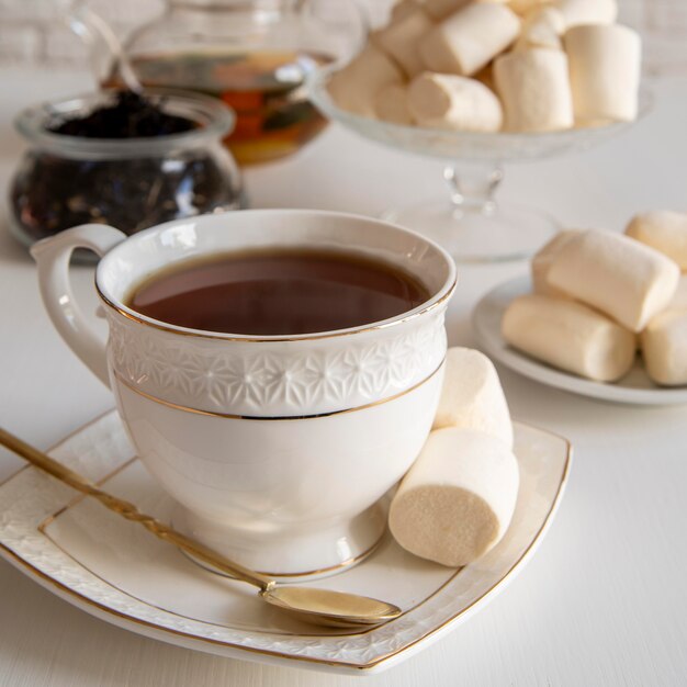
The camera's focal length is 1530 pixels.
required jaw opening for the white marshmallow located at <455, 497>:
28 mm
the white porcelain teacup located at <262, 394> width:
86 mm
farther one between the glass jar located at <122, 170> and the white marshmallow located at <455, 497>:
the glass jar
distance camera to the white porcelain teacup located at <262, 394>:
347 mm
depth to the cup foot located at <293, 544>:
379 mm
true length of the glass jar located at <122, 170>:
82 mm
